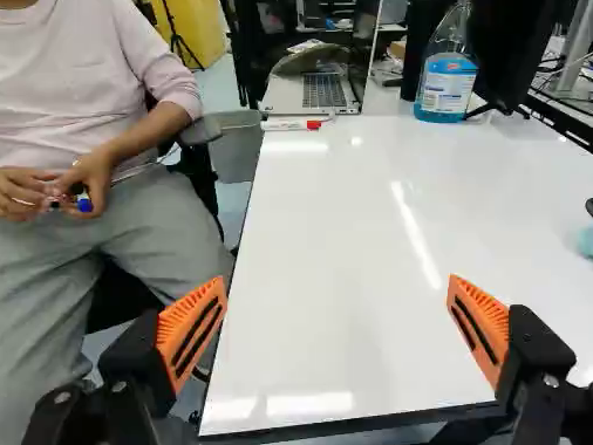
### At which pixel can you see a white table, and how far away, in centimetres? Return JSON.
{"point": [349, 248], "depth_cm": 30.7}

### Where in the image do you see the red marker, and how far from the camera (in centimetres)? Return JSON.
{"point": [292, 124], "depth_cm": 56.7}

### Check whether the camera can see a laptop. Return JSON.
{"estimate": true}

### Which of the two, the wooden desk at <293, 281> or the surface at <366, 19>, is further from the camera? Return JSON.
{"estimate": null}

